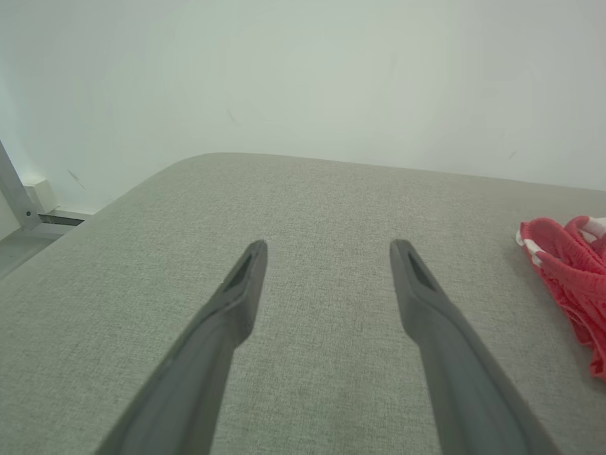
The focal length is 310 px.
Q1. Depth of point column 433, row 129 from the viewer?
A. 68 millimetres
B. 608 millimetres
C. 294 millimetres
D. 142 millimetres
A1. B.

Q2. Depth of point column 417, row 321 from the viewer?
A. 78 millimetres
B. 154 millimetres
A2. A.

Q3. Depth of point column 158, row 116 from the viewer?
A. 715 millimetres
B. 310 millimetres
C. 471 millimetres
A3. A.

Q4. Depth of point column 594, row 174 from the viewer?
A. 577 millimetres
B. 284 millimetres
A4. A.

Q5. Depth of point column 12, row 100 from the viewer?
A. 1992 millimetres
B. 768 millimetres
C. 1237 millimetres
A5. B.

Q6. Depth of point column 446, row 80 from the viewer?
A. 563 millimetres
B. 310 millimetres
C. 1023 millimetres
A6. A.

